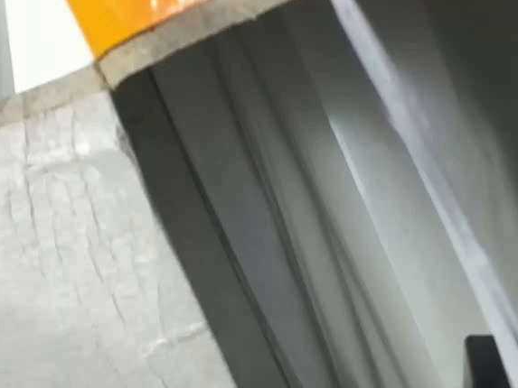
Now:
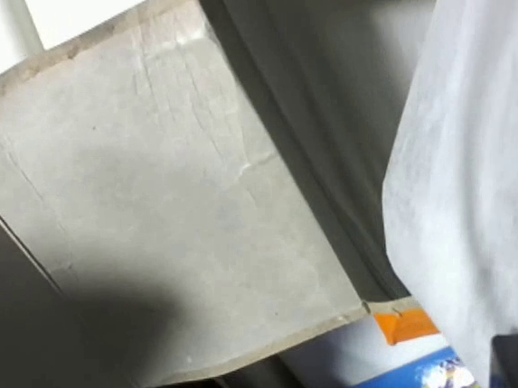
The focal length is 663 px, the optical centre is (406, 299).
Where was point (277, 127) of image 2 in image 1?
[220, 288]
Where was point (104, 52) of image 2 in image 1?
out of view
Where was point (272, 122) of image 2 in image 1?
[213, 280]
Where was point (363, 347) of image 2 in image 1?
out of view
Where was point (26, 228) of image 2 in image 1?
out of view
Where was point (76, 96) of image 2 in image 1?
out of view
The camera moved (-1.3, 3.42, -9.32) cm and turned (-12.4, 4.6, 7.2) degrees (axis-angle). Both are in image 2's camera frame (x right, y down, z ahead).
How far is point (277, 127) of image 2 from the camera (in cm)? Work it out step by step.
Same point in image 1: (220, 288)
Lens distortion: small
With the camera's turn undone = (220, 288) rotated by (12.4, -4.6, -7.2) degrees = (147, 168)
Parallax in x = 147 - 277 = -130 px
Pixels from centre = 147 - 406 = -259 px
Depth = (focal length * move right - pixels from centre * move ahead) / parallax = (663 * (-1.3) - (-259) * (-9.32)) / (-130) = (-861.9 - 2413.88) / (-130) = -3275.78 / (-130) = 25.2 cm
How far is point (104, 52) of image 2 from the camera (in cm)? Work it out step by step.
Same point in image 1: out of view, so can't triangulate
Depth by eye ~ 22.6 cm
